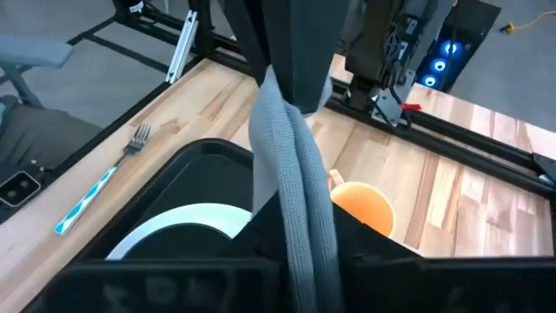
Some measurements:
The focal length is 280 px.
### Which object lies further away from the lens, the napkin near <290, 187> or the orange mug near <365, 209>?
orange mug

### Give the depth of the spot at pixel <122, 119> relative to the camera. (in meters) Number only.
0.526

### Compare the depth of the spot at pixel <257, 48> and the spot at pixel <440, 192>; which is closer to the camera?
spot at pixel <257, 48>

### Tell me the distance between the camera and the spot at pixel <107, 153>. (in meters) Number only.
0.479

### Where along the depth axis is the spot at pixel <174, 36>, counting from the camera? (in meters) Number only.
0.680

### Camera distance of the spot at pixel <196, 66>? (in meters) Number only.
0.633

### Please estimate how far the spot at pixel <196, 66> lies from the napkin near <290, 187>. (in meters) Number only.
0.622

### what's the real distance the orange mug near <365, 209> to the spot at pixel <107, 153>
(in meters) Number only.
0.427

